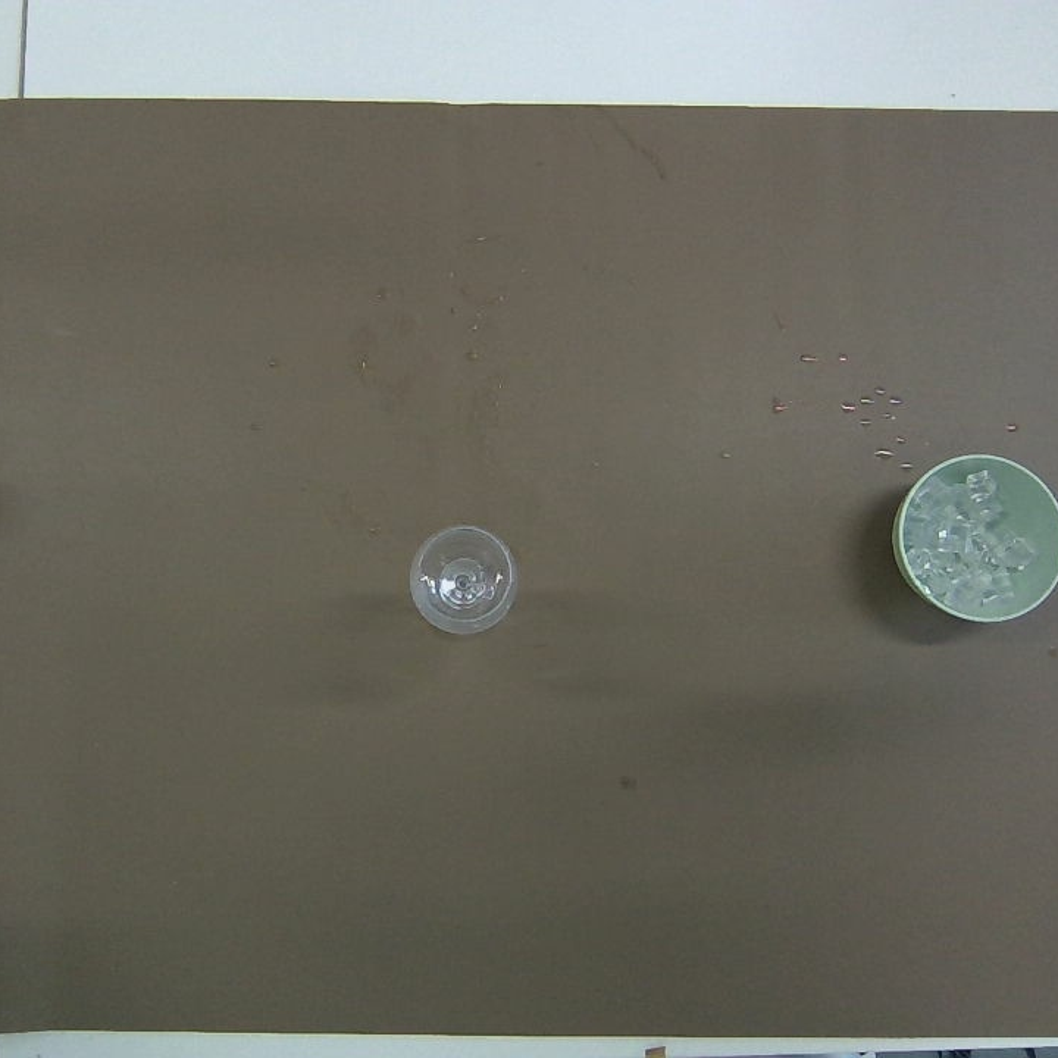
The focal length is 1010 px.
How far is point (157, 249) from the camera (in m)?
0.886
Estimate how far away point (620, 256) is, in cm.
88.5
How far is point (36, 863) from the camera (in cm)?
82.0
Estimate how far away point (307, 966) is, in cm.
81.7
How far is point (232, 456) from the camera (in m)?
0.868
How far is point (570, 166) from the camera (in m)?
0.889
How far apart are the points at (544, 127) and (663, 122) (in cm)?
10.6
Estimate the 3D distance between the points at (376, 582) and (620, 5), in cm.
56.9
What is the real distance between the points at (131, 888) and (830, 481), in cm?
67.5
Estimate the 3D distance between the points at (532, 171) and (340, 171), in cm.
17.0
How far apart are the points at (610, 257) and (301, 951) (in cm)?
64.1
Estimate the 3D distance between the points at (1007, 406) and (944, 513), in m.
0.124
